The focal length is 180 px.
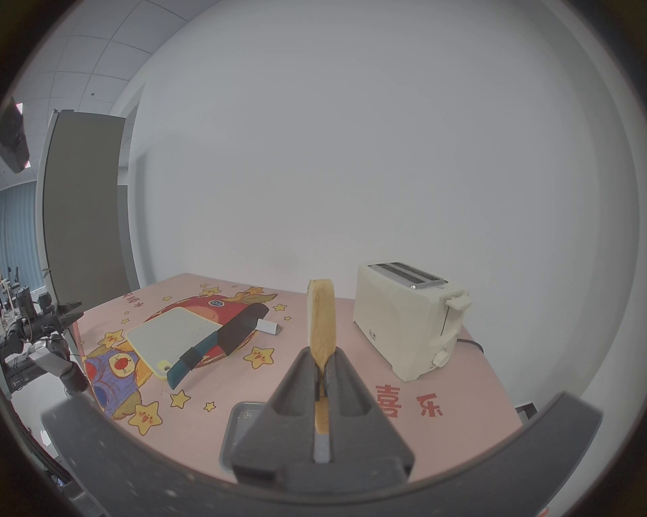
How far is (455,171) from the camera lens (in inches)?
15.61

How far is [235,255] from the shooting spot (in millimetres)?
658

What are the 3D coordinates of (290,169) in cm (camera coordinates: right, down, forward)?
(-10.8, -28.7, 52.5)

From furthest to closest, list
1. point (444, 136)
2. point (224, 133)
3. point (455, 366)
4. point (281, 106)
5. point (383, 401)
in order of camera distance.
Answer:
point (224, 133)
point (281, 106)
point (444, 136)
point (455, 366)
point (383, 401)

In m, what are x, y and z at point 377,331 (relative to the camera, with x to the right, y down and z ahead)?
(0.104, 0.144, 0.318)

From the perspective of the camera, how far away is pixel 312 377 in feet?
0.214

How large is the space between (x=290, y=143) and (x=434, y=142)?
0.441m

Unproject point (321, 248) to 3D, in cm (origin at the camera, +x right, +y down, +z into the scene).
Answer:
(-0.7, -3.0, 55.3)

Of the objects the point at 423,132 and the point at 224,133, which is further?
the point at 224,133

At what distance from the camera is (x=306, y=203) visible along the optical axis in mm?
535

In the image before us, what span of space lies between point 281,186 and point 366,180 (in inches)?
10.76

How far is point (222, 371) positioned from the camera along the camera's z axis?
10.23 inches

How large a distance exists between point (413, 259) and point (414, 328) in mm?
300

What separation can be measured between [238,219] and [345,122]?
0.500 m

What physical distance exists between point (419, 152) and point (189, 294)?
89.7cm

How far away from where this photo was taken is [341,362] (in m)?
0.072

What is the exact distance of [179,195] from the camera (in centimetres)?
68.5

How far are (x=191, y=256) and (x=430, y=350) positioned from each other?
3.249 feet

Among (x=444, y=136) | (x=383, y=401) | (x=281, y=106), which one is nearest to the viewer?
(x=383, y=401)

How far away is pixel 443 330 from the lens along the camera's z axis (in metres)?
0.247

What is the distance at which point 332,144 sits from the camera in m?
0.475

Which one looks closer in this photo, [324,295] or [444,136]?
[324,295]

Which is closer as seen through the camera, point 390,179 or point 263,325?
point 263,325
